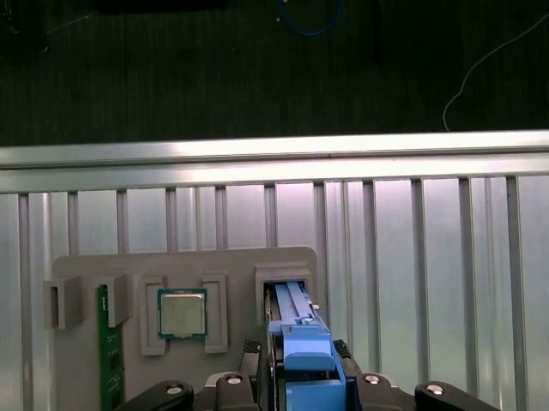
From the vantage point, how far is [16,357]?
10.40 inches

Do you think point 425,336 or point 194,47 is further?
point 194,47

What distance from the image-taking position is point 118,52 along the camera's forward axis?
42.54 inches

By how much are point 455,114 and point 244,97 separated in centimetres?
69.2

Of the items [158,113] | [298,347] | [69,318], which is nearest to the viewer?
[298,347]

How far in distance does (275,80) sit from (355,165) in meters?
0.899

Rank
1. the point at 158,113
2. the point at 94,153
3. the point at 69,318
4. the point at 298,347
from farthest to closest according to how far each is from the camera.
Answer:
the point at 158,113 → the point at 94,153 → the point at 69,318 → the point at 298,347

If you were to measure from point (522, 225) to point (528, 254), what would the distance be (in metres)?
0.024

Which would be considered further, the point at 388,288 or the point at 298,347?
the point at 388,288

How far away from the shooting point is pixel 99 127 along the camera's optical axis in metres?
1.075

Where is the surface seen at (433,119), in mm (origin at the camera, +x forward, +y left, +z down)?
(1101, -519, -294)

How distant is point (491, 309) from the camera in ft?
0.900

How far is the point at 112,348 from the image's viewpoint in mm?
247

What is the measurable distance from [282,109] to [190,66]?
32.8 cm

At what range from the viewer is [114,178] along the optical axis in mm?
270

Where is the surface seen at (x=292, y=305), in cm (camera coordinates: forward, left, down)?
(17.7, -1.0, 5.0)

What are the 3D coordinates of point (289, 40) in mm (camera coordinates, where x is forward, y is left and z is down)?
(1093, -48, -547)

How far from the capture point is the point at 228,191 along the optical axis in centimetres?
27.2

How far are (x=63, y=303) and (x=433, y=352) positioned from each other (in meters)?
0.285

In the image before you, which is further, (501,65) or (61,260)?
(501,65)

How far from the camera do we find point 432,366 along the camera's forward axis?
0.273 m

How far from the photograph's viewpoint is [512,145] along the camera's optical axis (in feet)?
0.903

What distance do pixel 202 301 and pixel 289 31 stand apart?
1.068 metres
